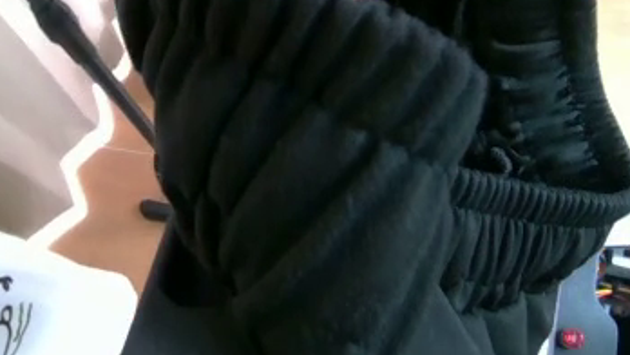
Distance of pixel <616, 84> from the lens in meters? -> Approximately 1.33 m
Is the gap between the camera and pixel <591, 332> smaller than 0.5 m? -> No
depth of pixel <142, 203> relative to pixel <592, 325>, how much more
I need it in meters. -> Approximately 0.38 m
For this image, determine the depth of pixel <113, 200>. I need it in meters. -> Approximately 1.34 m
